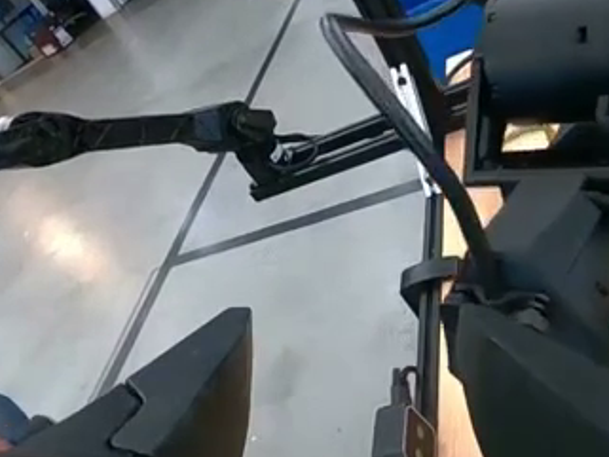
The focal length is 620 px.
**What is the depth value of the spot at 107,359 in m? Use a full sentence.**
The distance between the lens and the spot at 107,359 is 2.46 meters.

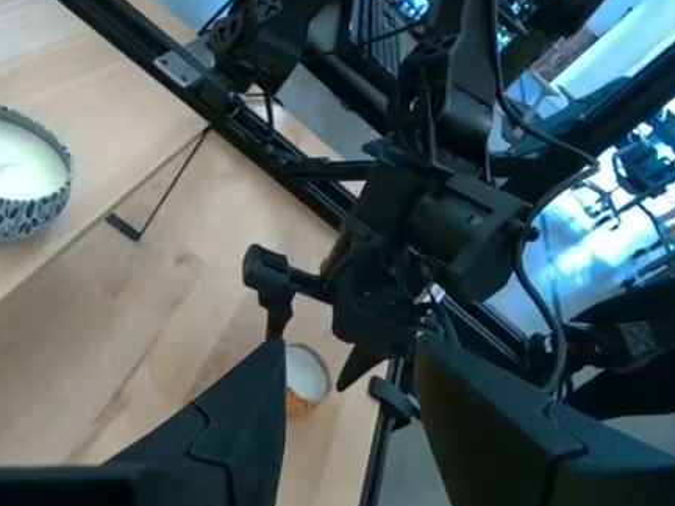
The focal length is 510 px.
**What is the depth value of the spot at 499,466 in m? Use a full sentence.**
The distance between the lens and the spot at 499,466 is 0.07 meters.

